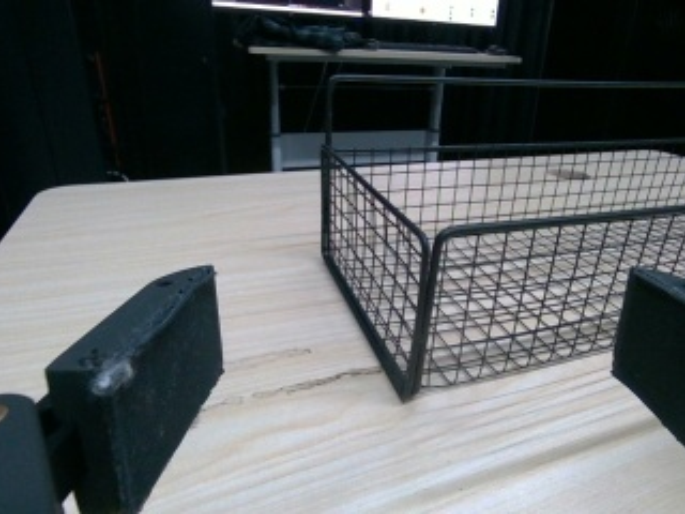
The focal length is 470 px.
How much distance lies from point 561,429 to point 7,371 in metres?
0.249

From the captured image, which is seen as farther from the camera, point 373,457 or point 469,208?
point 469,208

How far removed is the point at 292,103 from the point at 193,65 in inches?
23.07

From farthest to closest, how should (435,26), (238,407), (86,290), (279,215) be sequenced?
(435,26), (279,215), (86,290), (238,407)

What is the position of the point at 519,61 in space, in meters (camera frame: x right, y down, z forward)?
(0.680, -0.754, 1.735)

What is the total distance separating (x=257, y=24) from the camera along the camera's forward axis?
1.477 metres

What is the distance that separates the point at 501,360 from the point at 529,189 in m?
0.312

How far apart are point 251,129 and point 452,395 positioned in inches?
74.46

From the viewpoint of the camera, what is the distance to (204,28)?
57.57 inches

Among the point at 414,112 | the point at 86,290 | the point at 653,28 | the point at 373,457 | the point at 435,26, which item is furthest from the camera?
the point at 414,112

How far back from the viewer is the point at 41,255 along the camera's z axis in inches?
13.09

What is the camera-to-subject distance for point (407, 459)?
17.6cm

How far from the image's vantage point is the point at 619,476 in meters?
0.166

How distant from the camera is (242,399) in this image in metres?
0.206

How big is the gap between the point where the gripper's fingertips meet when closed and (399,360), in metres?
0.122

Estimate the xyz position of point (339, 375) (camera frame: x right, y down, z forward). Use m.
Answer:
(-0.001, 0.056, 0.220)

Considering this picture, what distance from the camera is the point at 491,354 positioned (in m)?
0.233

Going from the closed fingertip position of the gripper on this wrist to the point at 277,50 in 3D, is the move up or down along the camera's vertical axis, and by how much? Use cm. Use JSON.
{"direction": "up", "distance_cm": 65.4}

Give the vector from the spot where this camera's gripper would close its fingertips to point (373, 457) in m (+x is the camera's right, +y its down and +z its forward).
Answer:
(-0.006, 0.069, 0.065)

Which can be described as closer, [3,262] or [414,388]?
[414,388]

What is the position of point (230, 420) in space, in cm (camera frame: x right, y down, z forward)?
(-4.6, 6.8, 19.5)

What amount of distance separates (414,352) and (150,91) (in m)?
1.556

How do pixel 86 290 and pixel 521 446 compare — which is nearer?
pixel 521 446

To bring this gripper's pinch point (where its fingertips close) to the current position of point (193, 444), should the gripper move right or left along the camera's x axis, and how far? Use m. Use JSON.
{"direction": "left", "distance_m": 0.075}

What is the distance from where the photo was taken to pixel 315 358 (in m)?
0.231

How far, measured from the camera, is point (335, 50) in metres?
1.479

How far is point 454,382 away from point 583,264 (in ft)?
0.563
